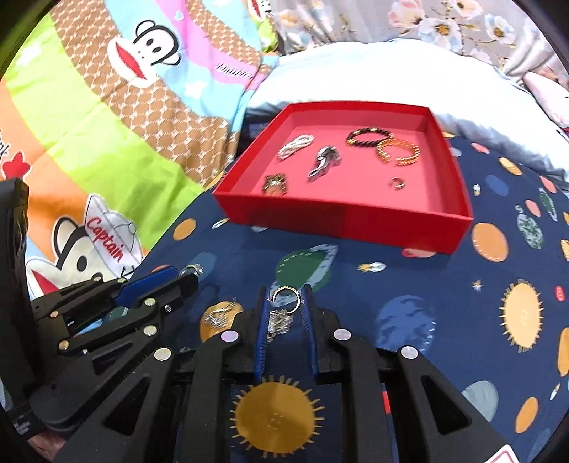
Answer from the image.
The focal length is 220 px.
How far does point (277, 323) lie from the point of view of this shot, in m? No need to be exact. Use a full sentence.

Point (277, 323) appears at a camera distance of 0.17 meters.

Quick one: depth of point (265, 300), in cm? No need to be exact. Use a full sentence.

In camera coordinates, point (265, 300) has a depth of 11 centimeters.

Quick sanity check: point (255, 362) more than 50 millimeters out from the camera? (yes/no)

yes

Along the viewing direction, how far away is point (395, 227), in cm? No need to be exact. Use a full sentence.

From where the picture was taken, point (395, 227) is about 16 centimeters away.

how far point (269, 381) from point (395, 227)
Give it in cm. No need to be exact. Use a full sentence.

The distance from point (269, 381) to point (395, 227) is 16 centimeters.

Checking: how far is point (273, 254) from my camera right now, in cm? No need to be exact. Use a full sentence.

Point (273, 254) has a depth from the camera of 21 centimeters.

